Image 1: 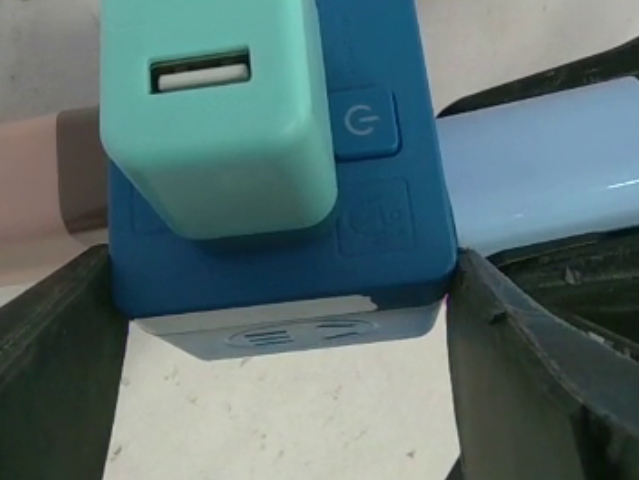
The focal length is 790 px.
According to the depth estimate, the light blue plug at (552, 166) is 5.9 inches from the camera.
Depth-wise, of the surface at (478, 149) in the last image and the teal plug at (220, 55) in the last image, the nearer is the teal plug at (220, 55) in the last image.
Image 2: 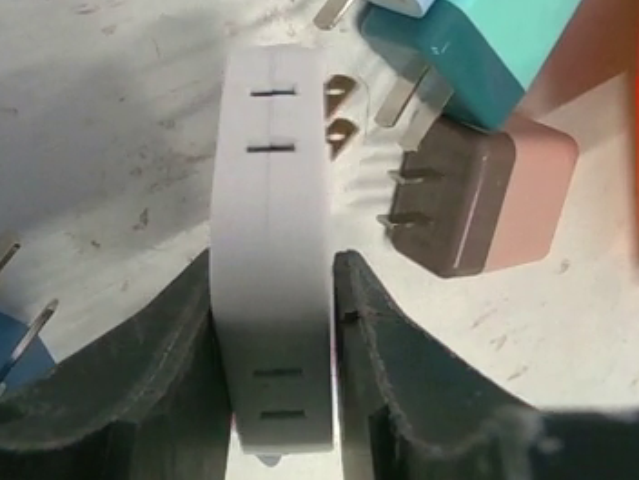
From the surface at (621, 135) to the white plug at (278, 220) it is 8.2 inches.
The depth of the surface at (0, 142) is 6.0 inches.
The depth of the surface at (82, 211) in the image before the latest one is 5.7 inches.
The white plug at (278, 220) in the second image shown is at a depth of 4.3 inches.
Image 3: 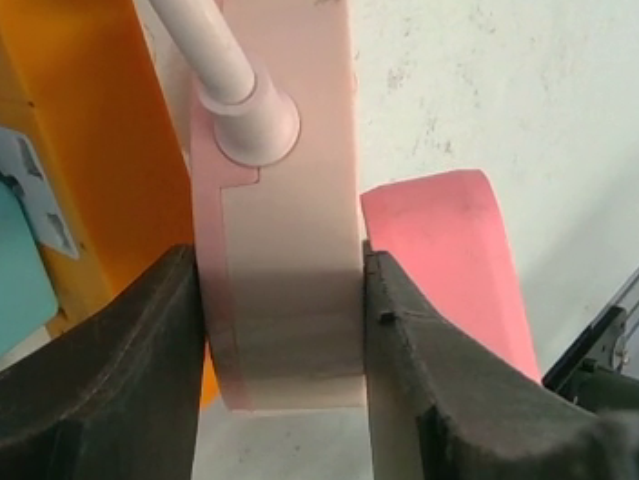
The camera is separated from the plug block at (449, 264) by 7.0 inches.
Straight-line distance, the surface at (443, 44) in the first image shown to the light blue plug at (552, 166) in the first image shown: 7.6 inches.
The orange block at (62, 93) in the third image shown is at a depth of 6.3 inches.
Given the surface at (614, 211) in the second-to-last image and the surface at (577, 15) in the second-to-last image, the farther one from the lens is the surface at (614, 211) in the second-to-last image.
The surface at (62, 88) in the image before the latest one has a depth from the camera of 6.1 inches.
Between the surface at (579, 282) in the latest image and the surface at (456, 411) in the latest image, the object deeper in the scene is the surface at (579, 282) in the latest image.
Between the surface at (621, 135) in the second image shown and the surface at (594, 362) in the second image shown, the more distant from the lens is the surface at (594, 362) in the second image shown.
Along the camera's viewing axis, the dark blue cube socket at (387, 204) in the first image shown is 5.2 inches out.
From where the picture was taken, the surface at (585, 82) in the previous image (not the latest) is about 10.0 inches away.
